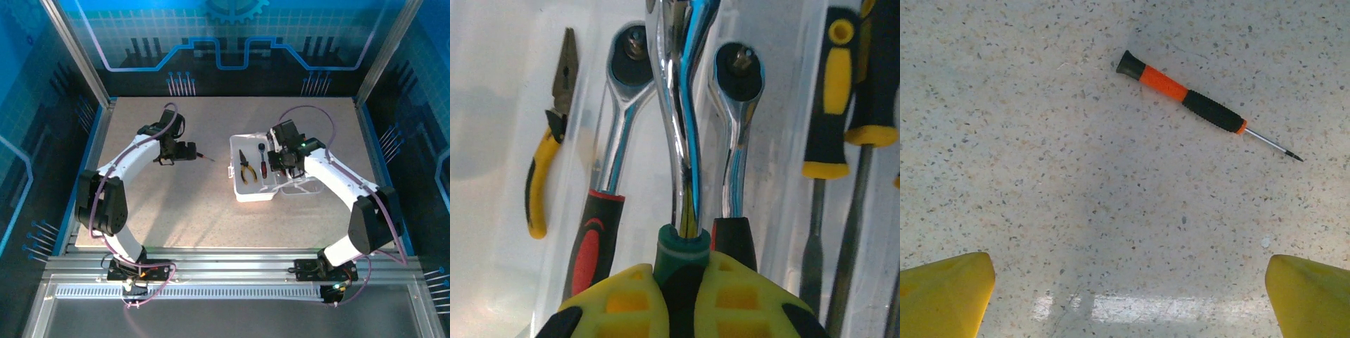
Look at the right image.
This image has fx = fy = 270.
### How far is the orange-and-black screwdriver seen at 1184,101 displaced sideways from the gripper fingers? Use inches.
1.4 inches to the right

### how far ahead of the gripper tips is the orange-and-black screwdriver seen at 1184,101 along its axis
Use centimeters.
11.4 centimeters

